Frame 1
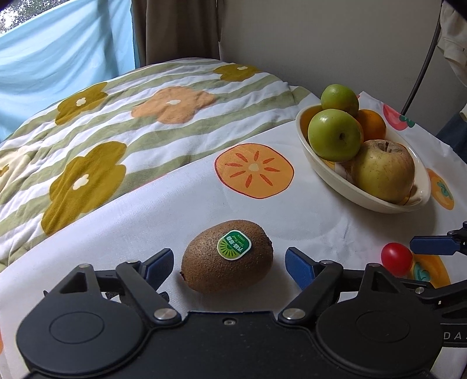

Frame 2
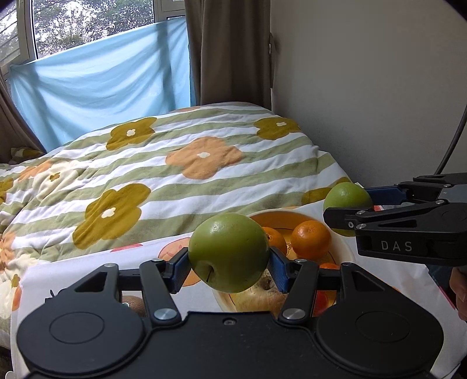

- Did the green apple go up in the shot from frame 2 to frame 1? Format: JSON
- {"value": "yes"}
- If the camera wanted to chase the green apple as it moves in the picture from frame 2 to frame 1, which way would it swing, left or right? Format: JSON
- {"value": "right"}
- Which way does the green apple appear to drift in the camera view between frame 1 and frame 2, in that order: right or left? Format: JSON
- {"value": "left"}
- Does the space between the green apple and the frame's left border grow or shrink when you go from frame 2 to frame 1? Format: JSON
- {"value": "grow"}
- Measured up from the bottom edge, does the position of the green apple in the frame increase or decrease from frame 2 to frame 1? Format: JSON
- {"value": "increase"}
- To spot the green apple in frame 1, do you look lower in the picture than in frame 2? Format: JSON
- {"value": "no"}
